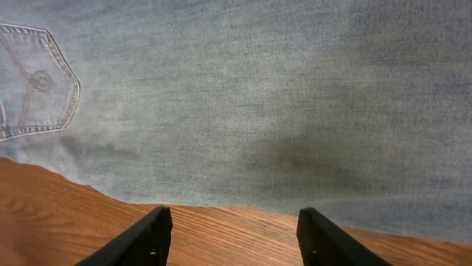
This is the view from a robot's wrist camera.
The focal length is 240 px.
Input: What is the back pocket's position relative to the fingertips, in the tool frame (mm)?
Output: About 241mm left, 6mm up and 213mm forward.
